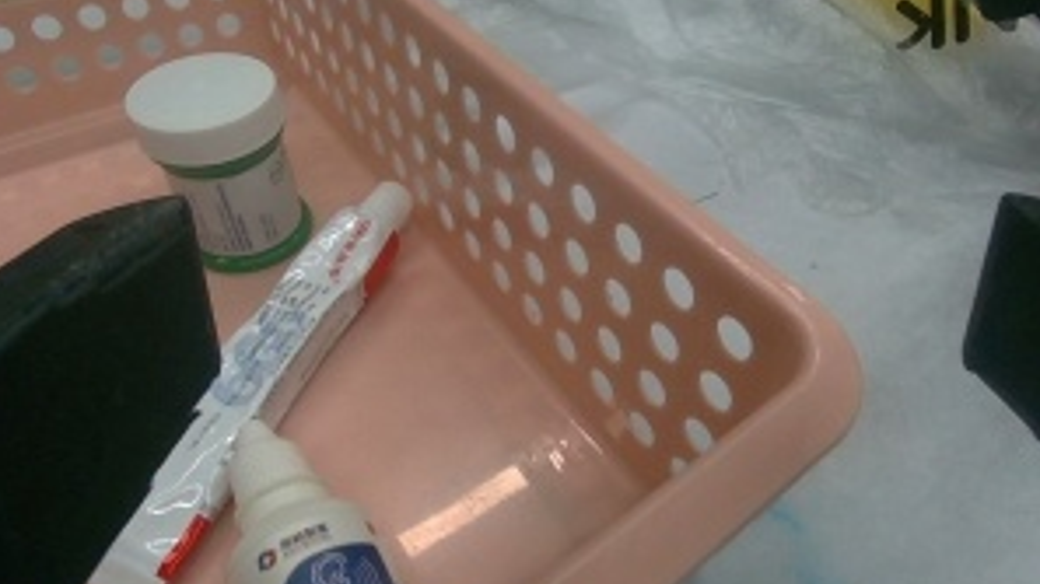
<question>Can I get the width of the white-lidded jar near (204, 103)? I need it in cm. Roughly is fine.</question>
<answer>My estimate is 3 cm.</answer>
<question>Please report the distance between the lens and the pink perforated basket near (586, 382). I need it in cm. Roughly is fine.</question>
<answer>The pink perforated basket near (586, 382) sits about 19 cm away.</answer>
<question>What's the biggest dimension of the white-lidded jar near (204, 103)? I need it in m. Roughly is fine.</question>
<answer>I make the white-lidded jar near (204, 103) about 0.07 m.</answer>
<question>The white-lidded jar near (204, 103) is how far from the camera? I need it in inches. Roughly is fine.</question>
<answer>About 8 in from the camera.</answer>
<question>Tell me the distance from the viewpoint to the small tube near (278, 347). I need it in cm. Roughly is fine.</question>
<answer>Estimated at 20 cm.</answer>
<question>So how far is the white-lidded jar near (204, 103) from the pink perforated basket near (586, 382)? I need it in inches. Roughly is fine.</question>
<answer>Straight line: 5 in.</answer>
